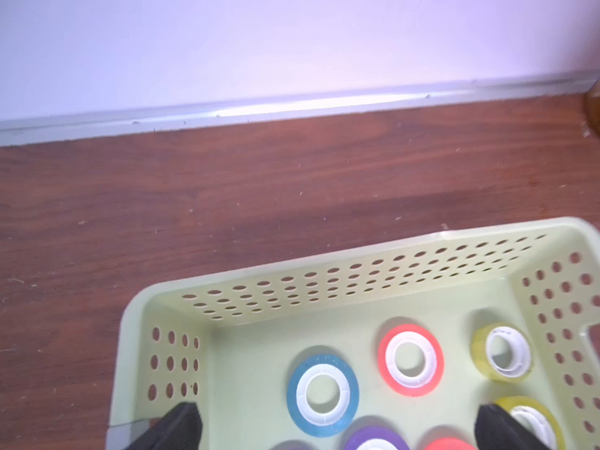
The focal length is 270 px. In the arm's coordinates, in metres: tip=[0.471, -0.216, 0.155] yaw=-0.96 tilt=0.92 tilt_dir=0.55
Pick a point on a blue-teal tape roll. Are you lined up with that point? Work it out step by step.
Blue-teal tape roll: pixel (318, 424)
Where the gripper would land if lowered straight down: (326, 399)
Gap right in the image ≈ -0.006 m
Gap up in the image ≈ -0.014 m
Image right, in the arm's axes = (cos(yaw), sin(yaw)) = (cos(-0.96), sin(-0.96)) = (0.574, -0.819)
Image up, in the arm's axes = (-sin(yaw), cos(yaw)) = (0.819, 0.574)
Move = gap right × image right + gap up × image up = -0.006 × (0.574, -0.819) + (-0.014) × (0.819, 0.574) = (-0.015, -0.003) m
Target = tip + move = (0.471, -0.216) + (-0.015, -0.003) = (0.456, -0.219) m
Length of the move = √((-0.015)² + (-0.003)²) = 0.015 m
Lined up (within 0.02 m)? 0.015 < 0.02, so yes
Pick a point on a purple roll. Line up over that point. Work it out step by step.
Purple roll: pixel (372, 439)
Where the gripper would land if lowered straight down: (326, 399)
Gap right in the image ≈ 0.034 m
Gap up in the image ≈ -0.024 m
Image right, in the arm's axes = (cos(yaw), sin(yaw)) = (cos(-0.96), sin(-0.96)) = (0.574, -0.819)
Image up, in the arm's axes = (-sin(yaw), cos(yaw)) = (0.819, 0.574)
Move = gap right × image right + gap up × image up = 0.034 × (0.574, -0.819) + (-0.024) × (0.819, 0.574) = (0.000, -0.042) m
Target = tip + move = (0.471, -0.216) + (0.000, -0.042) = (0.471, -0.258) m
Length of the move = √(0.000² + (-0.042)²) = 0.042 m
Already lined up (within 0.02 m)? 0.042 ≥ 0.02, so no
